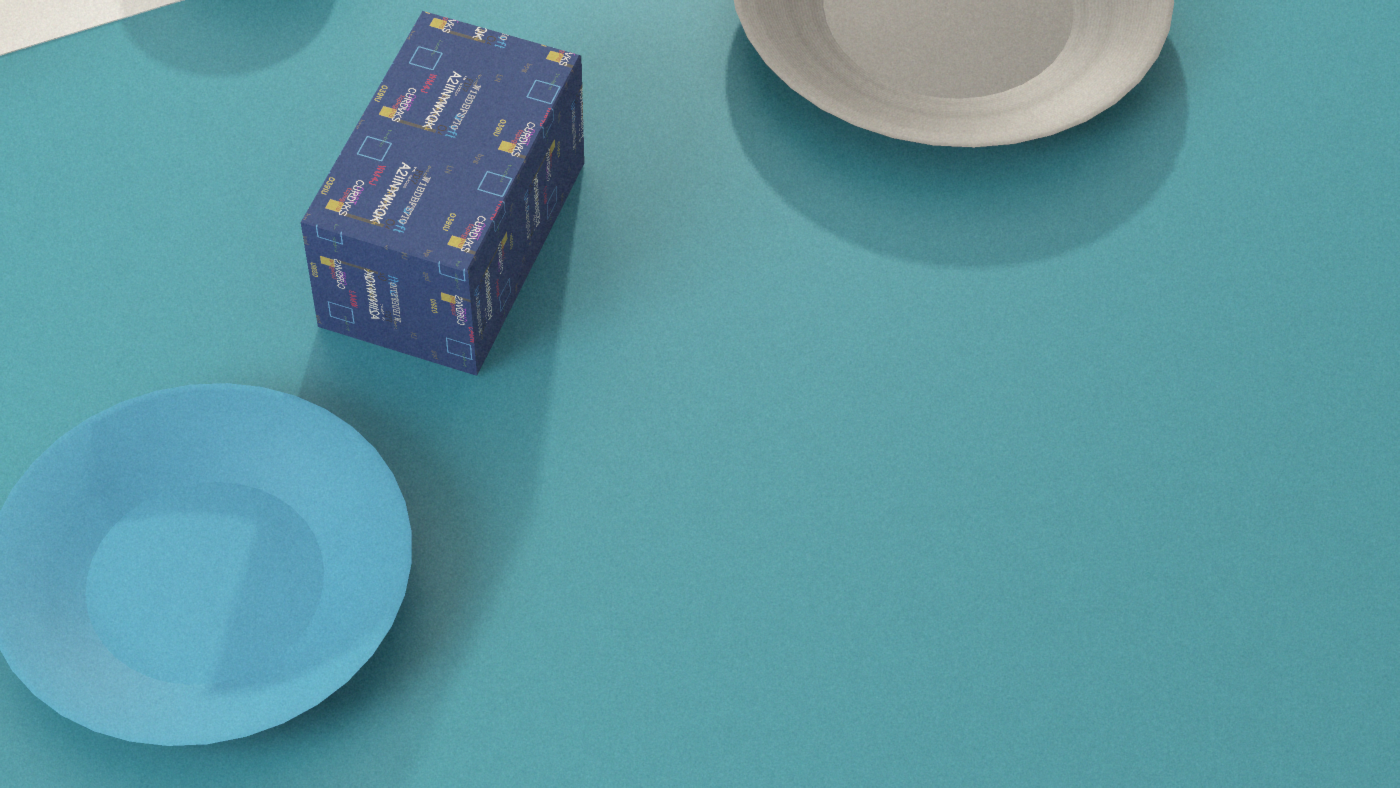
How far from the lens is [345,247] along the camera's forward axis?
109.9 centimetres

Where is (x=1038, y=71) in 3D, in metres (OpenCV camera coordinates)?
(0.158, -0.150, 1.243)

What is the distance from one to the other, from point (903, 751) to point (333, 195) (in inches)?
12.82

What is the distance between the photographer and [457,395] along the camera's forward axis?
1136 mm

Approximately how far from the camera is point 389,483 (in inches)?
42.60

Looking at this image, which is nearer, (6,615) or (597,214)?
(6,615)

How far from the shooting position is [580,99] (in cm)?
117.1

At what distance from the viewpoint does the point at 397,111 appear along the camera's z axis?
44.49 inches

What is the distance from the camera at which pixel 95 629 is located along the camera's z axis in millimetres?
1062

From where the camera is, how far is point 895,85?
1.236 m

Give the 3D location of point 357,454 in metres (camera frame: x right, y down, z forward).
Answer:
(-0.140, 0.025, 1.092)

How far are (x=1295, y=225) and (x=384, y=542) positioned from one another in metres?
0.435

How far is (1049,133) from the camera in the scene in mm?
1198

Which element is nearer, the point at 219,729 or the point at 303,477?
the point at 219,729

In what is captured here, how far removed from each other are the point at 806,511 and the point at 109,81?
39.3 cm

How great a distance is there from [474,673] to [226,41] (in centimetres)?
36.1

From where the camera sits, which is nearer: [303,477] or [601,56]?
[303,477]
